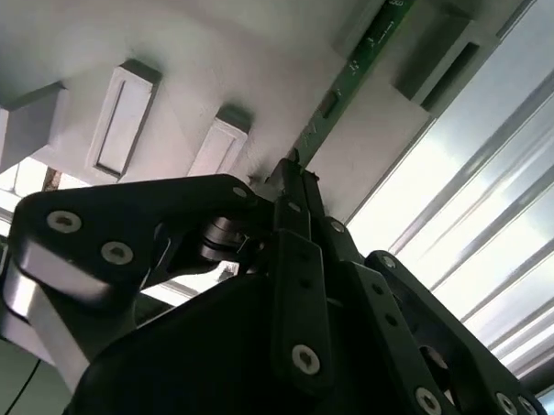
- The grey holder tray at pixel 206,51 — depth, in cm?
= 15.9
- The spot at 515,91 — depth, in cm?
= 17.5
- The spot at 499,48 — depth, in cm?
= 16.4
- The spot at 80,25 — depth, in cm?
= 15.4
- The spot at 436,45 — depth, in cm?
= 14.8
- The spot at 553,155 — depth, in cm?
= 19.2
